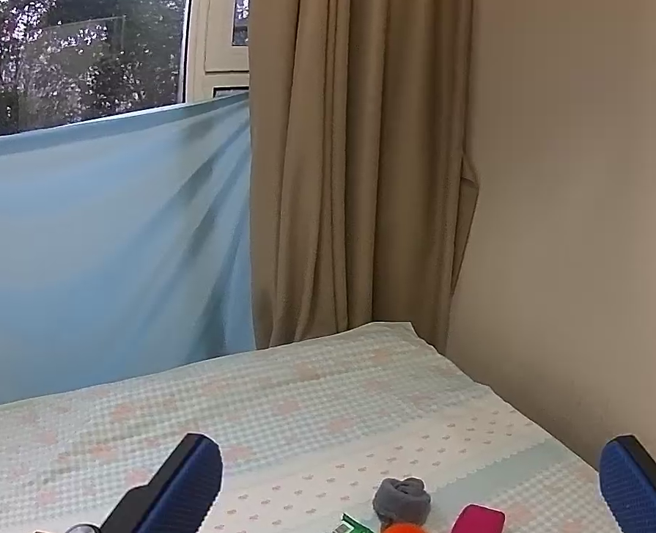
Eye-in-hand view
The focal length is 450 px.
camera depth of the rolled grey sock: 59.2 cm
